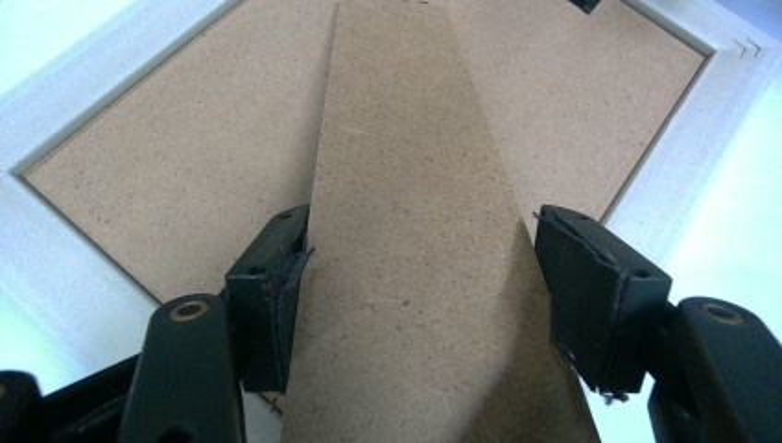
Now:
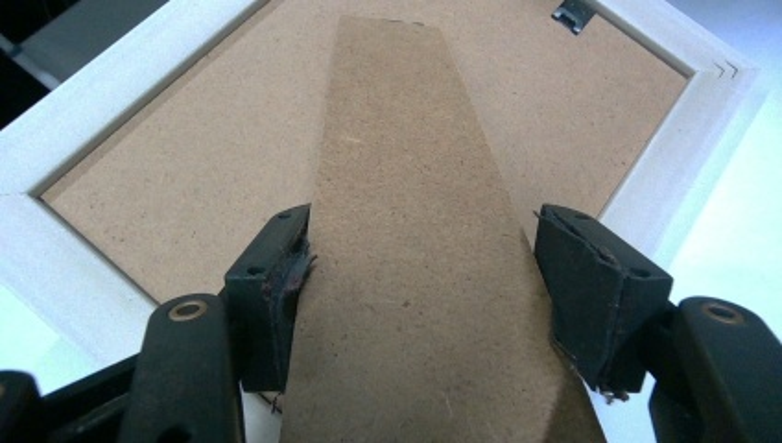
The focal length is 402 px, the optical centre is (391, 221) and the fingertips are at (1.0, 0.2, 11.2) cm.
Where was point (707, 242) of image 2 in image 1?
[715, 235]
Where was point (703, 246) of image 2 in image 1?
[712, 238]
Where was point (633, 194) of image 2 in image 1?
[654, 175]
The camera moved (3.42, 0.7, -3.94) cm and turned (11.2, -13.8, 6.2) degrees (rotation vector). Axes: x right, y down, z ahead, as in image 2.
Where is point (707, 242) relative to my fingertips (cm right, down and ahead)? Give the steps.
In image 1: (715, 235)
Lens distortion: small
Corrected for the turn = (715, 235) rotated by (-11.2, 13.8, -6.2) degrees = (933, 278)
Parallax in x = 933 - 707 = 226 px
Pixels from centre = 933 - 391 = 542 px
Depth = (focal length * move right - pixels from centre * move ahead) / parallax = (402 * 3.42 - 542 * (-3.94)) / 226 = (1374.84 - (-2135.48)) / 226 = 3510.32 / 226 = 15.5 cm
Right of the camera = (x - centre x) * depth / focal length = (707 - 391) * 15.5 / 402 = 12.2 cm
Down from the camera = (y - centre y) * depth / focal length = (242 - 221) * 15.5 / 402 = 0.8 cm
Offset = (right, down, depth) - fingertips = (12.2, 0.8, 15.5) - (1.0, 0.2, 11.2) = (11.2, 0.6, 4.3) cm
Would closing now pinch that exact spot? no
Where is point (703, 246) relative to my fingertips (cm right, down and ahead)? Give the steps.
In image 1: (712, 238)
Lens distortion: small
Corrected for the turn = (712, 238) rotated by (-11.2, 13.8, -6.2) degrees = (929, 283)
Parallax in x = 929 - 703 = 226 px
Pixels from centre = 929 - 391 = 538 px
Depth = (focal length * move right - pixels from centre * move ahead) / parallax = (402 * 3.42 - 538 * (-3.94)) / 226 = (1374.84 - (-2119.72)) / 226 = 3494.56 / 226 = 15.5 cm
Right of the camera: about 12.2 cm
Down from the camera: about 0.9 cm
Offset = (right, down, depth) - fingertips = (12.2, 0.9, 15.5) - (1.0, 0.2, 11.2) = (11.2, 0.7, 4.3) cm
Would closing now pinch that exact spot? no
